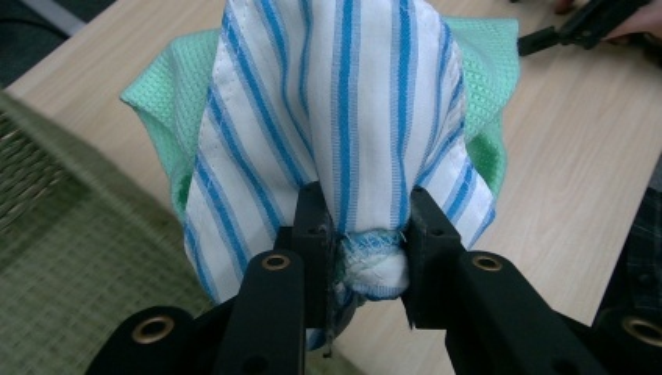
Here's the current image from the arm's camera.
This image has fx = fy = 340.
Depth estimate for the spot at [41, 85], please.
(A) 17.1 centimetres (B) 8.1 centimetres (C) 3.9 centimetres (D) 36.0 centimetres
D

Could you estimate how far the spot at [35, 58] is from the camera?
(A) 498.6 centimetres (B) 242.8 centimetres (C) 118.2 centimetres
C

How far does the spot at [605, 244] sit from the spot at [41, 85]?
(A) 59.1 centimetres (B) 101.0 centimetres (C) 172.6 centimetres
A

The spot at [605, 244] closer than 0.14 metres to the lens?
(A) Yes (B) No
B

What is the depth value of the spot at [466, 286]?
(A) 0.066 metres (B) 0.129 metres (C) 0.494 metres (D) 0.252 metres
A

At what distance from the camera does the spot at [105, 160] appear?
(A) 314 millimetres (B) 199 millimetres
A

